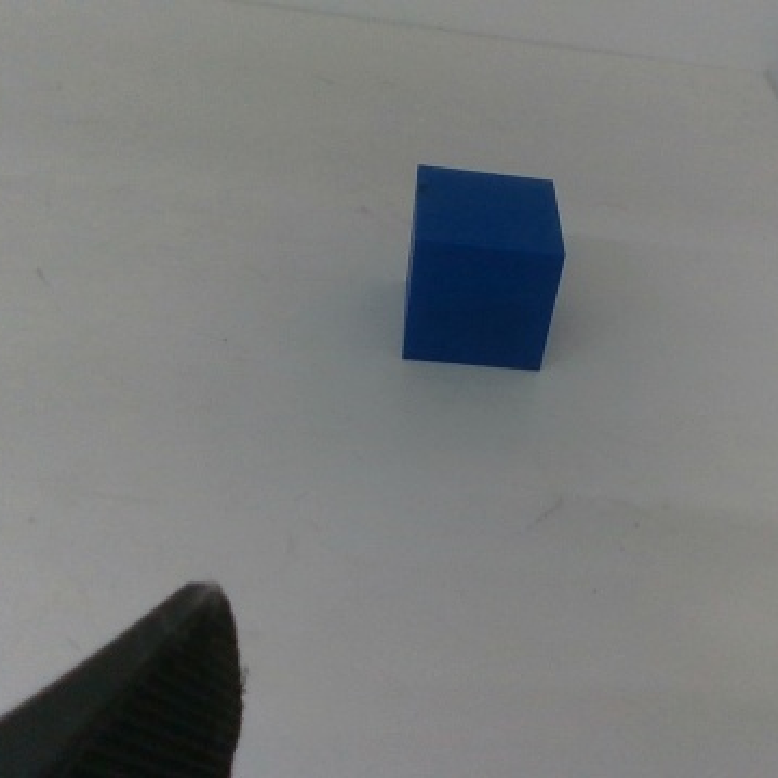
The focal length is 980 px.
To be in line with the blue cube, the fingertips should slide 0.3 inches left.
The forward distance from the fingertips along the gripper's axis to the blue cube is 8.8 inches.
